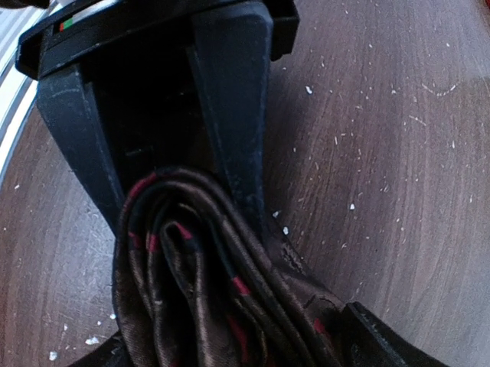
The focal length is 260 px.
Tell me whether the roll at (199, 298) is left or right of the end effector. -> Left.
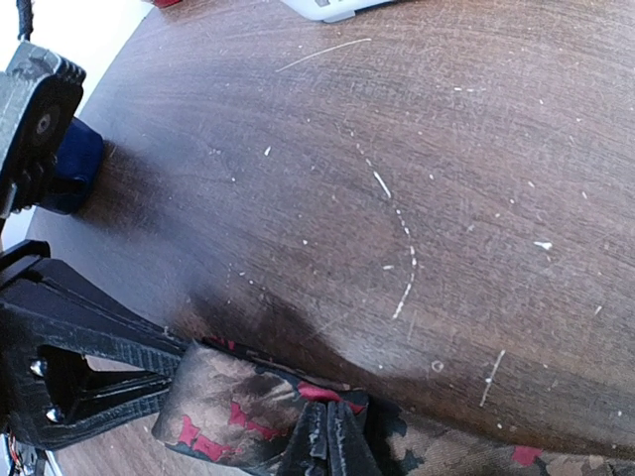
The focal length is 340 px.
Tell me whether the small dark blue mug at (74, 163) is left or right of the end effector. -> Left.
